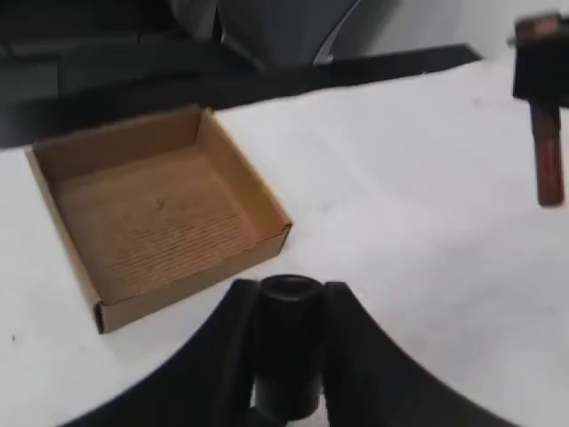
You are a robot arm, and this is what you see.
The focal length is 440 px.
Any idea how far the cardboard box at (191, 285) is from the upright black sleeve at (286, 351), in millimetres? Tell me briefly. It's about 234mm.
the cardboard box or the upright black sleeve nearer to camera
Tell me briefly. That would be the upright black sleeve.
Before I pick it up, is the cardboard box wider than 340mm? No.
